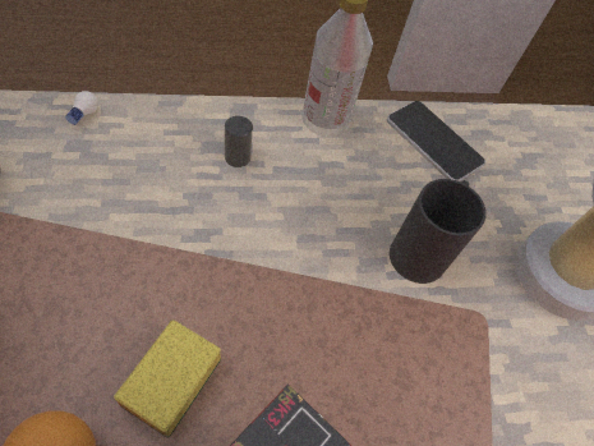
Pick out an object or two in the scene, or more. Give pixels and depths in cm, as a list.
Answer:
- bottle (337, 67): 62.3 cm
- cylinder (238, 141): 63.2 cm
- phone (436, 141): 73.4 cm
- sponge (169, 378): 48.4 cm

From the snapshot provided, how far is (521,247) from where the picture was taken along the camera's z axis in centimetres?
64.3

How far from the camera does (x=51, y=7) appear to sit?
1.786m

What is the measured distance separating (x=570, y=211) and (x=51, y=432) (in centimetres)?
67.3

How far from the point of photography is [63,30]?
5.678 ft

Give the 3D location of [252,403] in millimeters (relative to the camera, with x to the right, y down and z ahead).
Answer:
(-46, 185, 516)

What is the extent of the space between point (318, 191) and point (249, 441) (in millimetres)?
407

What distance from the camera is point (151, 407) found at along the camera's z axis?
18.43 inches

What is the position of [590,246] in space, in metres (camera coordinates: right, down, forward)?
(0.313, 0.025, 0.552)

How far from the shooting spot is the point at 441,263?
1.886 ft

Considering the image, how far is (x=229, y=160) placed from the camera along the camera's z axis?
2.192 feet

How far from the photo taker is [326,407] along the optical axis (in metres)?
0.524

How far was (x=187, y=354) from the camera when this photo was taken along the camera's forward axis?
0.499m
